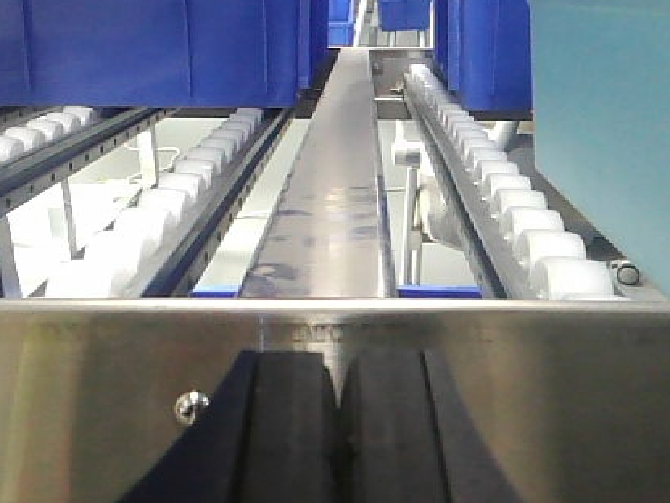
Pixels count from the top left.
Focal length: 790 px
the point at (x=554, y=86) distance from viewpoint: 42.3 cm
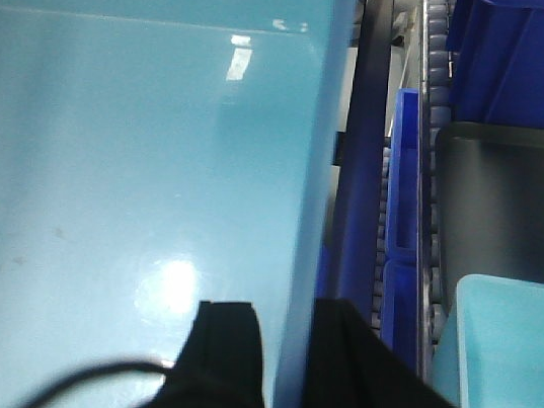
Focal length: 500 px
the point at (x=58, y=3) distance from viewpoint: 22.4 cm
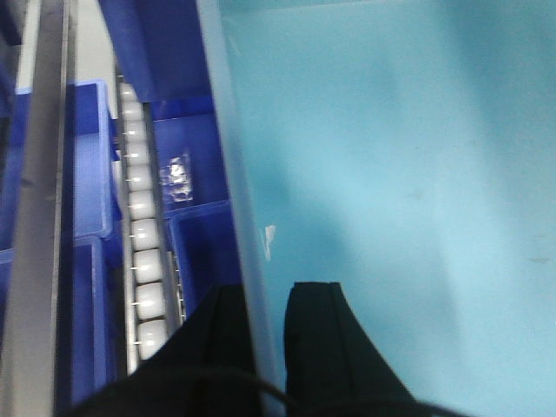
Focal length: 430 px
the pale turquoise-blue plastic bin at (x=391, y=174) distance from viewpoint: 19.8 cm
